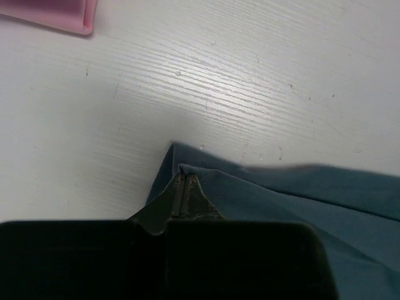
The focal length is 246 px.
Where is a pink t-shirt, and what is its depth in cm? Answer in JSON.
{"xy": [50, 12], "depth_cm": 16.2}
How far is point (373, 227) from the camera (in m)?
0.22
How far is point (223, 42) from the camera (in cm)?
18.8
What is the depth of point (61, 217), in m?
0.21
